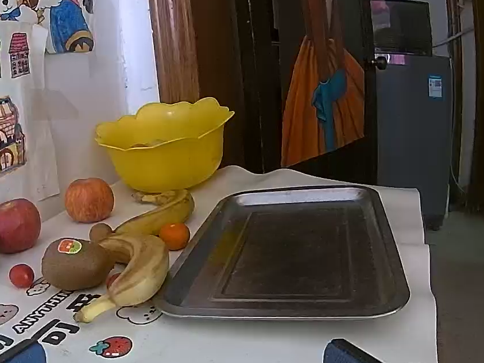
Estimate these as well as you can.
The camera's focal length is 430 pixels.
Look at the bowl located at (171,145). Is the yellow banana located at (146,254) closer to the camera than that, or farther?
closer
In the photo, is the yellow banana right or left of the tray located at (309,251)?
left
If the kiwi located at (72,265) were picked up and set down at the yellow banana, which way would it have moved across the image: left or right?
right
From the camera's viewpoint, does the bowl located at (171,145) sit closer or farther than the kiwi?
farther
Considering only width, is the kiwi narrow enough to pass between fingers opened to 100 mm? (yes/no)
yes
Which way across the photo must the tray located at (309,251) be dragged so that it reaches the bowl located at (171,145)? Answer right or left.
left
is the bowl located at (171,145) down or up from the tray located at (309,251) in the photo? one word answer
up
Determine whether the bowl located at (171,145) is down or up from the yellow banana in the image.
up
